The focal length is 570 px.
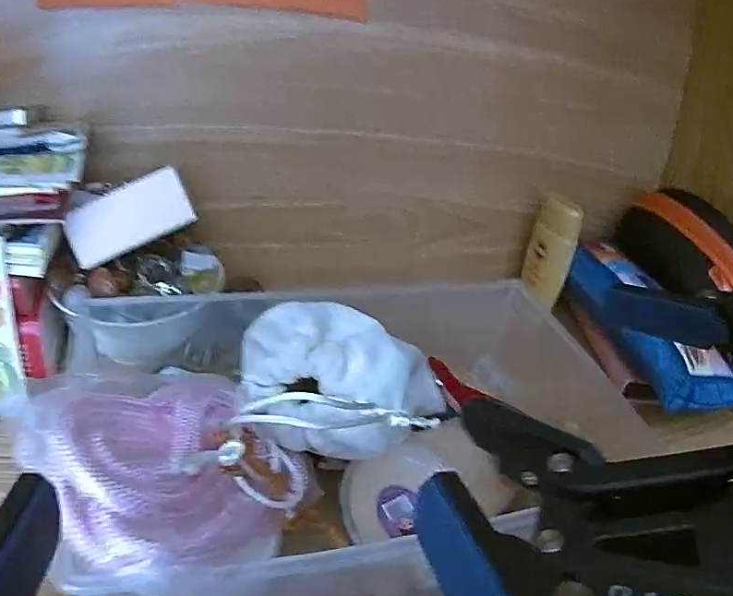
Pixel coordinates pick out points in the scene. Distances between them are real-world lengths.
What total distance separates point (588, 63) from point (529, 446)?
372 millimetres

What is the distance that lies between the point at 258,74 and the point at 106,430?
0.26 meters

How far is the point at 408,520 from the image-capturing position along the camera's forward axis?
22.9 centimetres

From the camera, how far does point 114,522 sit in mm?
144

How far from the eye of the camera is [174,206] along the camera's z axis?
29.9cm

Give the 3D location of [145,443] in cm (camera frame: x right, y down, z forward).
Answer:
(-7.2, 4.8, 17.2)

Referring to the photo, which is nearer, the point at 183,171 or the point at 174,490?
the point at 174,490

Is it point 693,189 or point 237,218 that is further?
point 693,189

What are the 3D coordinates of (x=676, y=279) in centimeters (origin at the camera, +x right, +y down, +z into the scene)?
(24.9, -1.8, 40.5)

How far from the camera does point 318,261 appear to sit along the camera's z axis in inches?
17.00

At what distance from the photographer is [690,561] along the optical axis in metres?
0.10

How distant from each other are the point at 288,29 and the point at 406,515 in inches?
11.49

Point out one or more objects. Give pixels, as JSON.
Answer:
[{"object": "clear plastic bin", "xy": [287, 595]}]

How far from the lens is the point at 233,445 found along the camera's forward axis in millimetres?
185

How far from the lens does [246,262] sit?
0.41 m

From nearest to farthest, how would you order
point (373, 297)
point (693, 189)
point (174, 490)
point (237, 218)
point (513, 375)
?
point (174, 490) < point (373, 297) < point (513, 375) < point (237, 218) < point (693, 189)

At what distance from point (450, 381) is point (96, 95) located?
271 millimetres

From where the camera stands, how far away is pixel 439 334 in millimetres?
349
